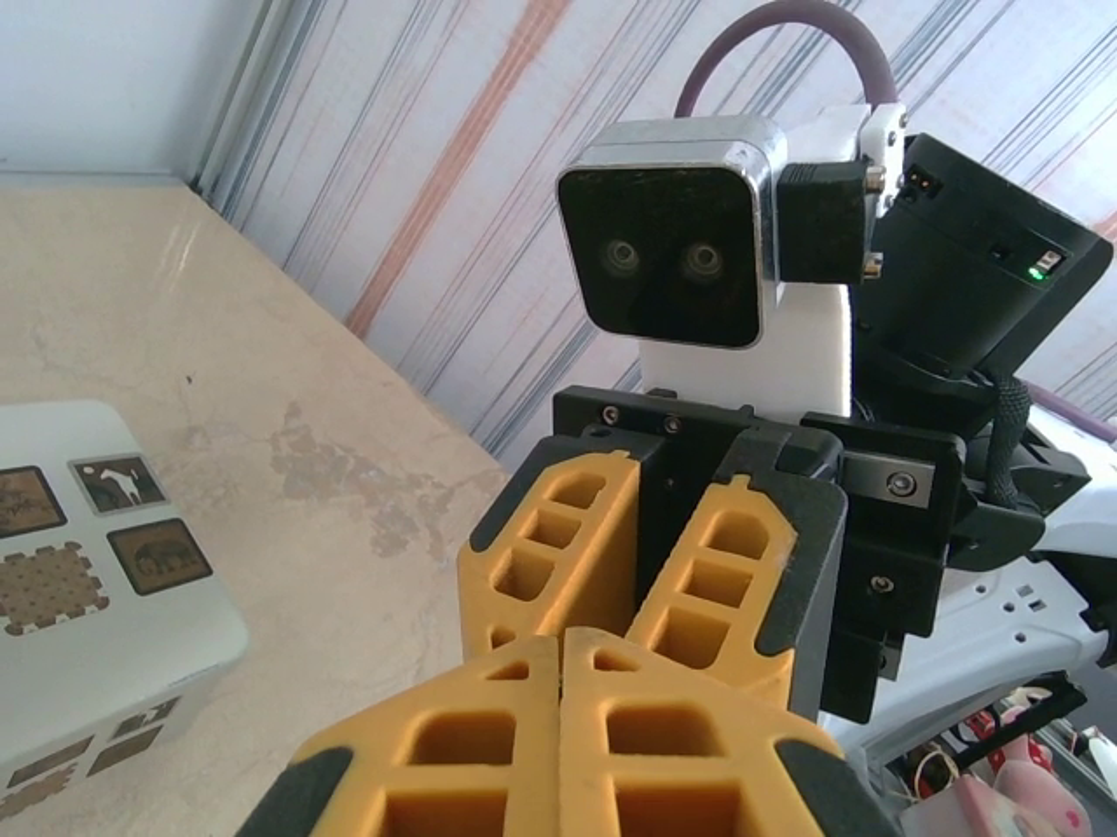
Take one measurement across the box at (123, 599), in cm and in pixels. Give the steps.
Real size: about 17.7 cm
Edge pixels: (123, 421), (123, 759)
Size in the image = 759 - 421 = 338 px
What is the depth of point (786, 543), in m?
0.12
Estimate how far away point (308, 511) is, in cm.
53.2
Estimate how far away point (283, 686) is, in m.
0.42
